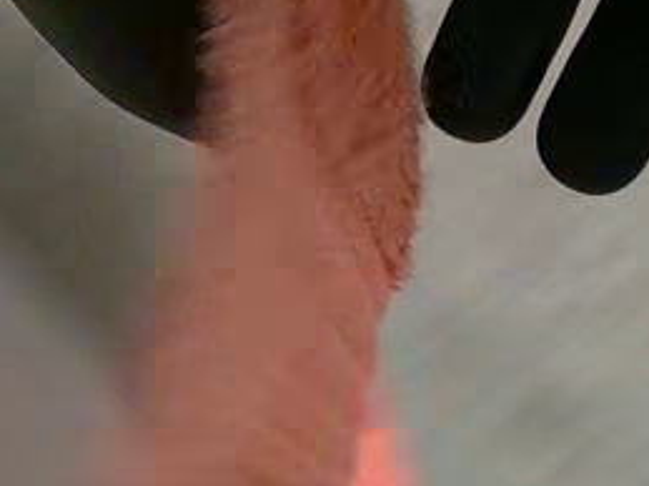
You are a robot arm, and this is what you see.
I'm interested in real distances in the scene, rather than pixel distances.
* **est. distance the point at column 482, row 482 to the point at column 467, row 434:** 1 in.
* **estimated depth of the point at column 482, row 482:** 20 in.
* **distance from camera to the point at column 474, row 164:** 19 in.
